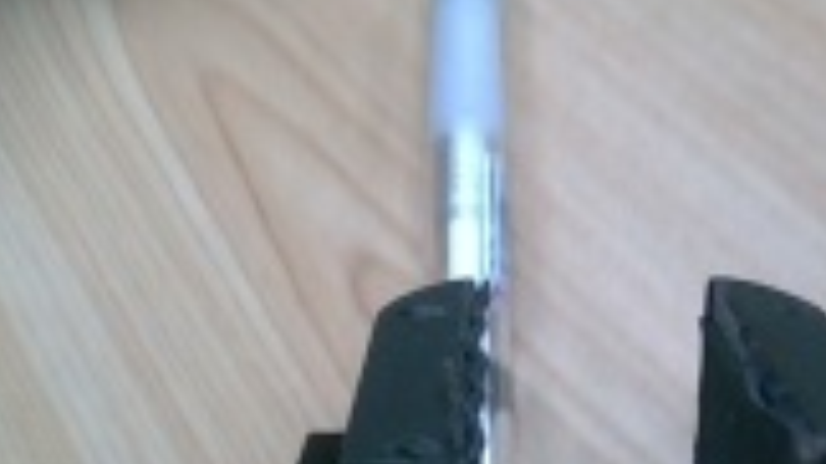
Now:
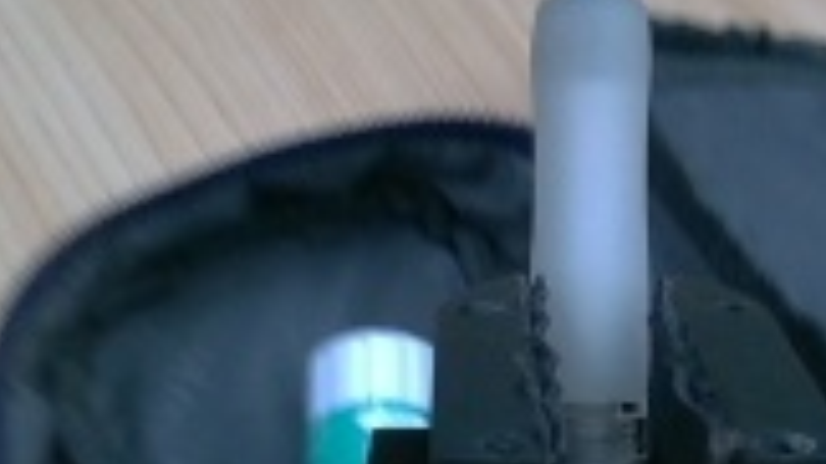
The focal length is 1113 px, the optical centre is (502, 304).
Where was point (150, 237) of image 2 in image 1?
out of view
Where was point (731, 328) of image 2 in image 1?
on the gripper
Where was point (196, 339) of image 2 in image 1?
out of view
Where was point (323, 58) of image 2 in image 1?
out of view
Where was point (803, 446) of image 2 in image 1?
on the gripper
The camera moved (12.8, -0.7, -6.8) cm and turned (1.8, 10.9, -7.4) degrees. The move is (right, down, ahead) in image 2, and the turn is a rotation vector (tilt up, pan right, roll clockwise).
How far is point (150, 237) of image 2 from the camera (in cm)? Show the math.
Same point in image 1: out of view, so can't triangulate
Depth ≈ 20.4 cm
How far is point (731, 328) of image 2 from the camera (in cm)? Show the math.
Same point in image 1: it moves with the camera, so can't triangulate
Depth ≈ 9.3 cm
